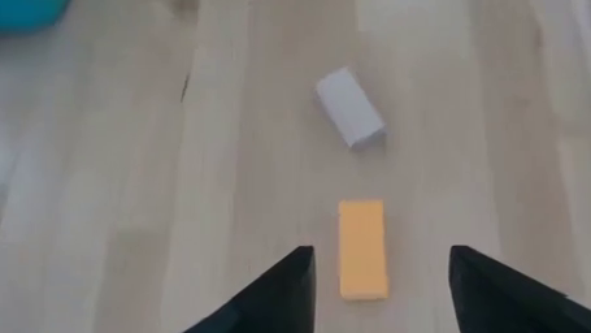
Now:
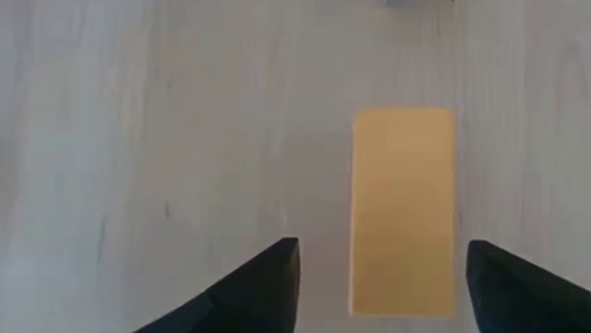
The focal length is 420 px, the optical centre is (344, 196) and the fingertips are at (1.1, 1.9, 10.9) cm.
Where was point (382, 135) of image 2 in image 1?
[351, 214]
